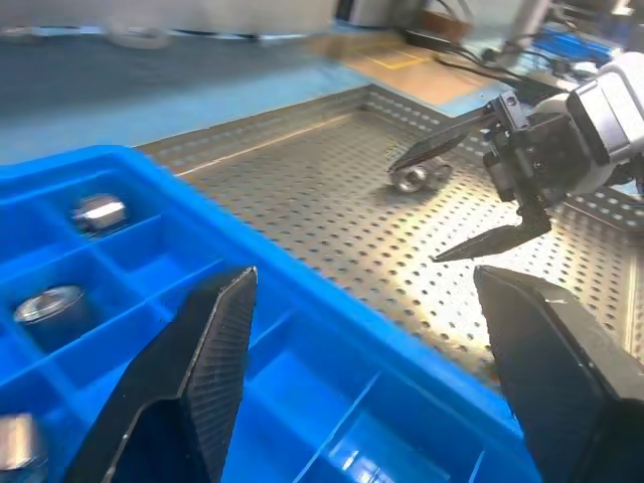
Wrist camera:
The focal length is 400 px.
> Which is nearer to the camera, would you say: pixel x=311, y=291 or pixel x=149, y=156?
Pixel x=311, y=291.
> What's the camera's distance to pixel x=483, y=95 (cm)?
About 75.4 cm.
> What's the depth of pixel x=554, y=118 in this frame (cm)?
About 24.0 cm.
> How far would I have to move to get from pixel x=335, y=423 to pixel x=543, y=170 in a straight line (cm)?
About 19.8 cm.
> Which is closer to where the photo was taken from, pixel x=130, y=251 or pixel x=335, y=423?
Pixel x=335, y=423.
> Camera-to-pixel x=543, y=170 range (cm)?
About 24.9 cm.
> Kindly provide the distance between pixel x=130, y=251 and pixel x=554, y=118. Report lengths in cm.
About 27.4 cm.
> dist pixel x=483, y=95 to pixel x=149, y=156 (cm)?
About 65.9 cm.
